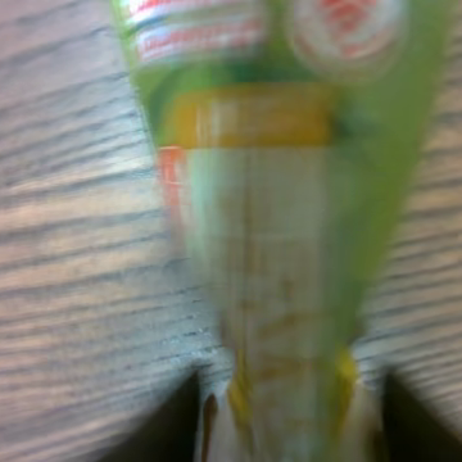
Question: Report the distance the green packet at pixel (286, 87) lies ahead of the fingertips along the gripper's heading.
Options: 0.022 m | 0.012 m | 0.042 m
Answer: 0.042 m

